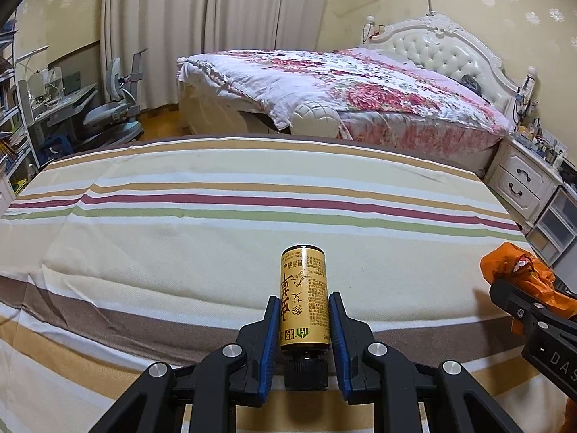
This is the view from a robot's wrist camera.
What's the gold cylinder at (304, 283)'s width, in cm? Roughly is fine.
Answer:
The gold cylinder at (304, 283) is roughly 2 cm across.
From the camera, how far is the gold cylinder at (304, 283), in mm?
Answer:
The camera sees the gold cylinder at (304, 283) at a depth of 114 mm.
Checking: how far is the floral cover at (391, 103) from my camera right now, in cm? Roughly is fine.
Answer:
Relative to the camera, the floral cover at (391, 103) sits at a depth of 57 cm.
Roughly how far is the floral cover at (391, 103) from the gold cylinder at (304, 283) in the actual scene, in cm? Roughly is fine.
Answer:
Measured in 3D, the distance from the floral cover at (391, 103) to the gold cylinder at (304, 283) is 65 cm.
